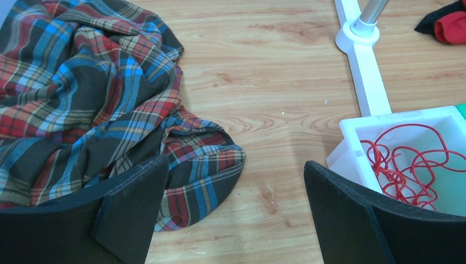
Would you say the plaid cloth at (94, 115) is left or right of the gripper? left
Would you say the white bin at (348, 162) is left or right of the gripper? right
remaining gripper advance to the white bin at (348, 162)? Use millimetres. about 41 millimetres
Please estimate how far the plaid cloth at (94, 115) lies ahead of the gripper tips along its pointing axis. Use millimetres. about 82 millimetres
